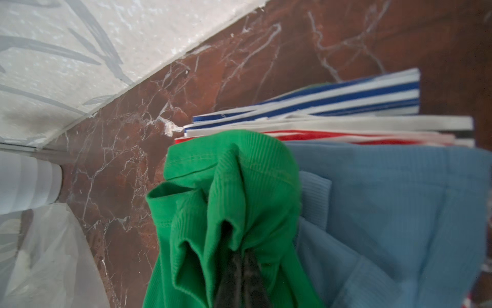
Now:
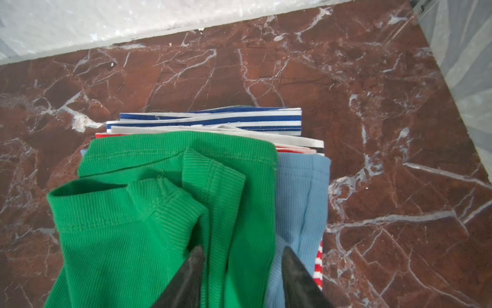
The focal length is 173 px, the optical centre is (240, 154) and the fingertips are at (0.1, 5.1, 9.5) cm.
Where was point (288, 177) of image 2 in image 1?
[394, 185]
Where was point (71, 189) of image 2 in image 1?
[161, 190]
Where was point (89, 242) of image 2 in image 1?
[172, 237]
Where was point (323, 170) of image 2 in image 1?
[474, 173]
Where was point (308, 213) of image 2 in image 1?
[438, 245]
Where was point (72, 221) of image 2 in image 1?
[161, 218]
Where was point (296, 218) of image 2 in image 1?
[411, 251]
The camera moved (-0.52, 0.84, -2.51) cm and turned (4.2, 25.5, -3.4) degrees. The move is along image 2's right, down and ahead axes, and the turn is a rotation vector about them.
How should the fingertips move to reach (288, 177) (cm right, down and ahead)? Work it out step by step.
In image 1: (394, 185)
Lens distortion: small
Without the rotation = (394, 185) rotated by (-4.2, -25.5, 3.4) degrees = (290, 195)
Shift in y = 195 - 177 = 18 px
Pixels from centre = 195 - 154 = 41 px
Depth = (focal length * move down - pixels from centre * move ahead) / shift = (173 * 0.84 - 41 * (-2.51)) / 18 = (145.32 - (-102.91)) / 18 = 248.23 / 18 = 13.8 cm
Right of the camera: about 3.9 cm
Down from the camera: about 1.7 cm
From the fingertips = (right, down, depth) - fingertips = (3.9, 1.7, 13.8) - (0.1, 5.1, 9.5) = (3.8, -3.4, 4.3) cm
Between the fingers? no
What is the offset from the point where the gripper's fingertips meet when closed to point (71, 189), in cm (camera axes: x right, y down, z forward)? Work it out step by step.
In image 1: (161, 190)
Lens distortion: small
Without the rotation = (161, 190) rotated by (-4.2, -25.5, 3.4) degrees = (26, 212)
Shift in x = 26 - 71 = -45 px
Pixels from centre = 26 - 240 = -214 px
Depth = (focal length * move right - pixels from centre * move ahead) / shift = (173 * (-0.52) - (-214) * (-2.51)) / (-45) = (-89.96 - 537.14) / (-45) = -627.1 / (-45) = 13.9 cm
Right of the camera: about -13.6 cm
Down from the camera: about 2.6 cm
From the fingertips = (right, down, depth) - fingertips = (-13.6, 2.6, 13.9) - (0.1, 5.1, 9.5) = (-13.7, -2.5, 4.4) cm
Between the fingers? no
